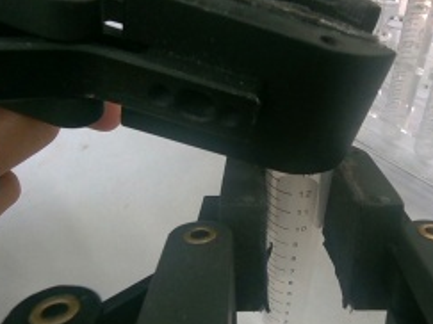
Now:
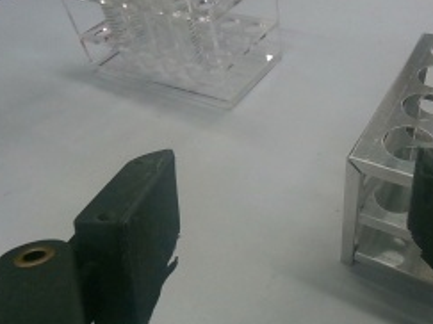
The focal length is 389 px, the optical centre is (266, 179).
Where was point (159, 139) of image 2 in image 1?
hidden
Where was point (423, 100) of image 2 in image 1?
out of view
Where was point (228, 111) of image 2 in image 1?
out of view
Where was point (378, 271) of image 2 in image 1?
out of view
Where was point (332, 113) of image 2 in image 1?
out of view
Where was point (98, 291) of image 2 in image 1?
on the gripper
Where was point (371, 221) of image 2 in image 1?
out of view
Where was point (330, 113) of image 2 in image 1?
out of view
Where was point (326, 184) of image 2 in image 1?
out of view
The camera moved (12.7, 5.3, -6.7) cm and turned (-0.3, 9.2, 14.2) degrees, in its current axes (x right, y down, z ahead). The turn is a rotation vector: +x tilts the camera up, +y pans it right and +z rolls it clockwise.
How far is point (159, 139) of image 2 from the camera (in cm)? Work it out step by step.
Same point in image 1: hidden, so can't triangulate
Depth by eye: about 27.5 cm
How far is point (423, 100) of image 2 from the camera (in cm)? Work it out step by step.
Same point in image 1: out of view, so can't triangulate
Depth by eye: about 16.4 cm
